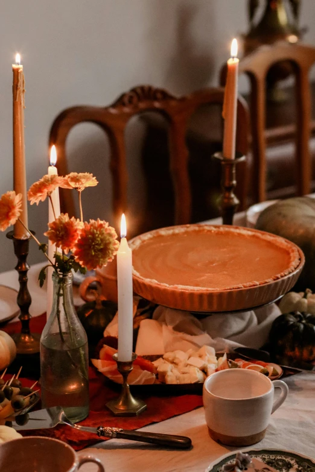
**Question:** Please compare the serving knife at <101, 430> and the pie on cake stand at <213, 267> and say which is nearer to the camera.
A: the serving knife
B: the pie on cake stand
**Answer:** A

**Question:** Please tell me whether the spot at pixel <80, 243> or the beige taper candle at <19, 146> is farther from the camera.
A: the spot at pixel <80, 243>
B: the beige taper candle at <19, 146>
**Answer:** B

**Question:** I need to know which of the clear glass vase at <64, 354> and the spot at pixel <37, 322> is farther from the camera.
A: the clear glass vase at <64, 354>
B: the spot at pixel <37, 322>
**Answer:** B

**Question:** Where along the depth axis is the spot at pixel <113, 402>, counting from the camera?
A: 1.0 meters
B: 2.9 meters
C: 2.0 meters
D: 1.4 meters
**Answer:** D

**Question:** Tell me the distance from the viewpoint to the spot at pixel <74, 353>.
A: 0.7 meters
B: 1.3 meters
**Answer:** B

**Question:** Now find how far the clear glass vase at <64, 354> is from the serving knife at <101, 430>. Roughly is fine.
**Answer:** 0.1 meters

